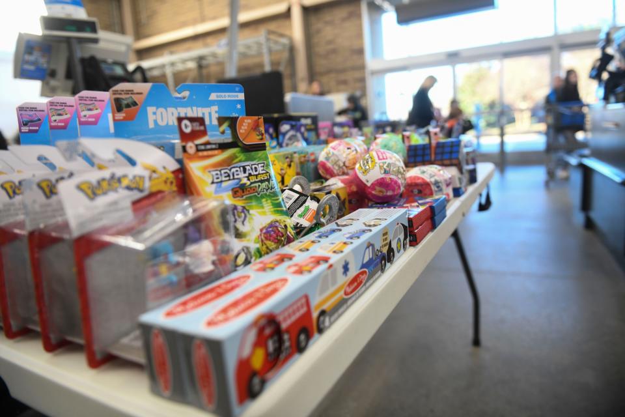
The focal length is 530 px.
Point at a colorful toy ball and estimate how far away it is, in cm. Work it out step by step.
Position in the image: (381, 175)
Endpoints: (372, 150), (390, 201)
Apparent span = sqrt((390 - 372)^2 + (201 - 150)^2) = 54 px
Real span ≈ 11.1 cm
Depth = focal length * real span / apparent span = 530 * 11.1 / 54 = 108.9 cm
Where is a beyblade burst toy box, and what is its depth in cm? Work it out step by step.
Position in the image: (237, 181)
Endpoints: (200, 117), (275, 249)
Apparent span = sqrt((275 - 200)^2 + (249 - 117)^2) = 152 px
Real span ≈ 23.1 cm
Depth = focal length * real span / apparent span = 530 * 23.1 / 152 = 80.5 cm
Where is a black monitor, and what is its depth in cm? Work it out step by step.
Position in the image: (261, 92)
Endpoints: (220, 79), (284, 101)
Apparent span = sqrt((284 - 220)^2 + (101 - 79)^2) = 68 px
Real span ≈ 30.2 cm
Depth = focal length * real span / apparent span = 530 * 30.2 / 68 = 235.4 cm
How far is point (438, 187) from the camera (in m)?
1.22
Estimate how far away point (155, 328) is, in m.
0.59
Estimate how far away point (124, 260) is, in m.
0.65
